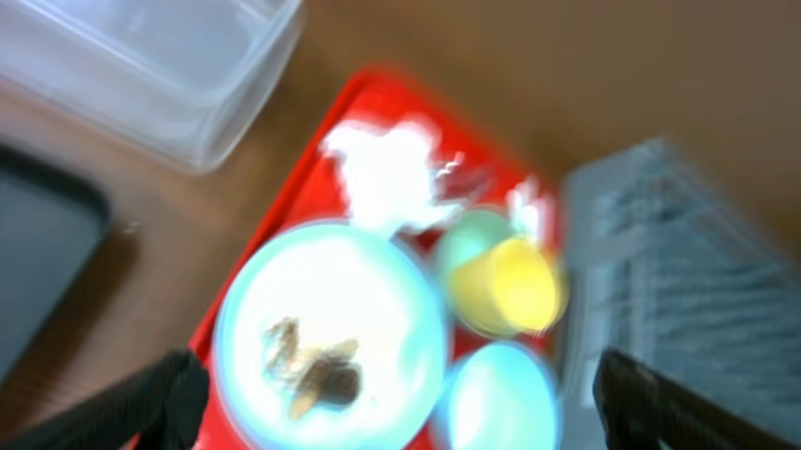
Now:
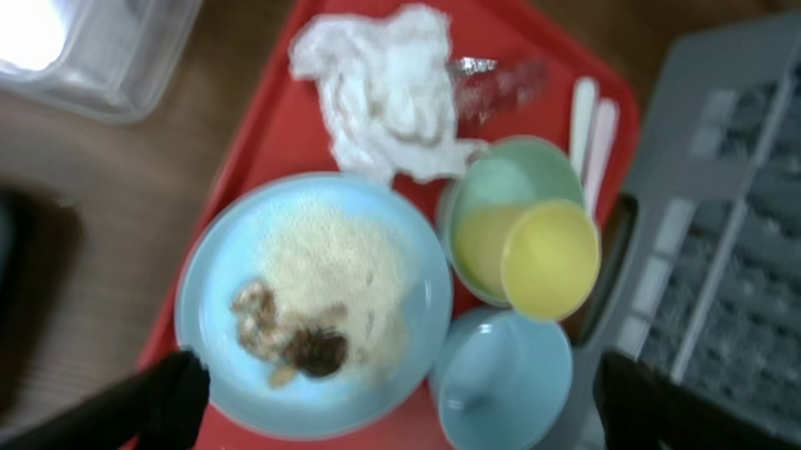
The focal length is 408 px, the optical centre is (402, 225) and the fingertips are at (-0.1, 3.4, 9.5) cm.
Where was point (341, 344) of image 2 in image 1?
[354, 376]
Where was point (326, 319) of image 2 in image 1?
[340, 349]
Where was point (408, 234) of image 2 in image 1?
[408, 280]
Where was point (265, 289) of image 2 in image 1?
[290, 318]
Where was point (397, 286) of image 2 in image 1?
[402, 326]
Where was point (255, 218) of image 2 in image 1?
[287, 253]
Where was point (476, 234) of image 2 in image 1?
[462, 278]
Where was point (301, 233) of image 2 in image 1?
[323, 269]
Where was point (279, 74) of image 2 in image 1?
[313, 153]
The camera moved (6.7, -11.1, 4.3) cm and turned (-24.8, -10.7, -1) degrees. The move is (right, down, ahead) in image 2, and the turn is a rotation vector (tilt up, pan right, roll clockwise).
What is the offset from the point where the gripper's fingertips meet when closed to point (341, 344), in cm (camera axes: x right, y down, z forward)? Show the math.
Same point in image 1: (354, 376)
Lens distortion: small
With the camera's turn undone = (354, 376) rotated by (24.8, 10.7, 1) degrees = (431, 192)
Disparity in y = 192 - 344 = -152 px
Pixels from centre = 192 - 225 = -33 px
Depth = (focal length * move down - pixels from centre * move ahead) / disparity = (408 * (-11.1) - (-33) * 4.3) / (-152) = (-4528.8 - (-141.9)) / (-152) = -4386.9 / (-152) = 28.9 cm
Right of the camera = (x - centre x) * depth / focal length = (341 - 402) * 28.9 / 408 = -4.3 cm
Down from the camera = (y - centre y) * depth / focal length = (344 - 225) * 28.9 / 408 = 8.4 cm
Offset = (right, down, depth) - fingertips = (-4.3, 8.4, 28.9) - (-0.1, 3.4, 9.5) = (-4.2, 5.0, 19.4) cm
Would the fingertips close on that exact spot? no
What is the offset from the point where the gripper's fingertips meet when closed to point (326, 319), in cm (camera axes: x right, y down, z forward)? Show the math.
Same point in image 1: (340, 349)
Lens distortion: small
With the camera's turn undone = (340, 349) rotated by (24.8, 10.7, 1) degrees = (418, 167)
Disparity in y = 167 - 319 = -152 px
Pixels from centre = 167 - 225 = -58 px
Depth = (focal length * move down - pixels from centre * move ahead) / disparity = (408 * (-11.1) - (-58) * 4.3) / (-152) = (-4528.8 - (-249.4)) / (-152) = -4279.4 / (-152) = 28.2 cm
Right of the camera = (x - centre x) * depth / focal length = (326 - 402) * 28.2 / 408 = -5.3 cm
Down from the camera = (y - centre y) * depth / focal length = (319 - 225) * 28.2 / 408 = 6.5 cm
Offset = (right, down, depth) - fingertips = (-5.3, 6.5, 28.2) - (-0.1, 3.4, 9.5) = (-5.2, 3.1, 18.7) cm
Would the fingertips close on that exact spot? no
